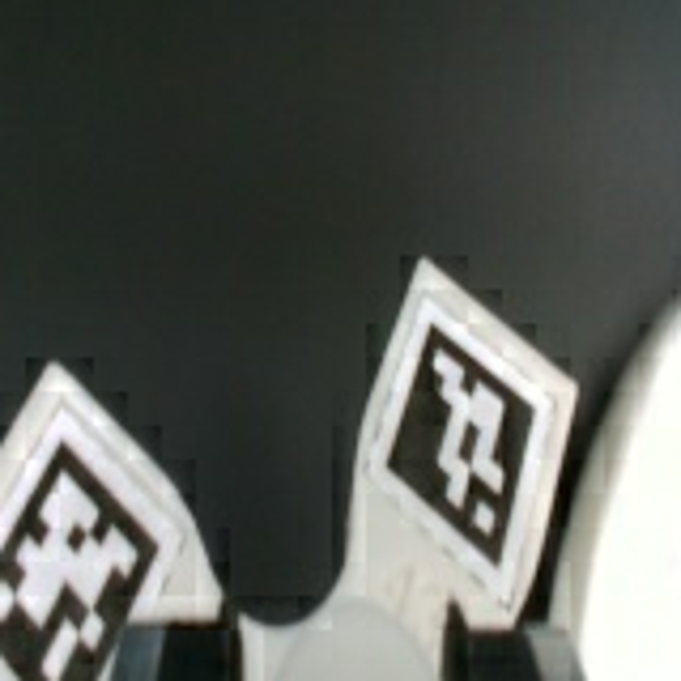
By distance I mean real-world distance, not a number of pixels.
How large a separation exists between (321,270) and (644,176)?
0.309 ft

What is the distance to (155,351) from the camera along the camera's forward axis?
0.175 m

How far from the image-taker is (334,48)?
19.3cm

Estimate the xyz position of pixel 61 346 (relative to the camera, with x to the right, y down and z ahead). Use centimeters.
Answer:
(-7.3, 0.1, 17.2)

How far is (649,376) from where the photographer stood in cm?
17.7

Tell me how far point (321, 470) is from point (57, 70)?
9.6cm

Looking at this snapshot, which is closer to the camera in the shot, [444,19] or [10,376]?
[10,376]

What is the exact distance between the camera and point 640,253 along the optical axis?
0.194m

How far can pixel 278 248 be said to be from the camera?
18.3 cm

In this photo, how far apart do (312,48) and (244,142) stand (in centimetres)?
2.5

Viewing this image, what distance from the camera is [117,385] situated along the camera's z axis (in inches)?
6.80

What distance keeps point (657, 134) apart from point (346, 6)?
0.302ft

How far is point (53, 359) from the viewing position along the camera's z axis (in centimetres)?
17.2

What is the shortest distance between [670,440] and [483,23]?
0.082 m

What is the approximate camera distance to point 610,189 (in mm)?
195

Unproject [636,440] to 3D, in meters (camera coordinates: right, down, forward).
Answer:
(0.075, 0.014, 0.176)

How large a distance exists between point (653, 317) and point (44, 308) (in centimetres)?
16.5

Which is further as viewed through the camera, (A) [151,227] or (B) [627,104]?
(B) [627,104]

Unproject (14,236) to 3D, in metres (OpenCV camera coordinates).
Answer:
(-0.087, -0.016, 0.175)

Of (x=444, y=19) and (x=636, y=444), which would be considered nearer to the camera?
(x=636, y=444)

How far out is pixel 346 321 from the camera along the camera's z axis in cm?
18.2
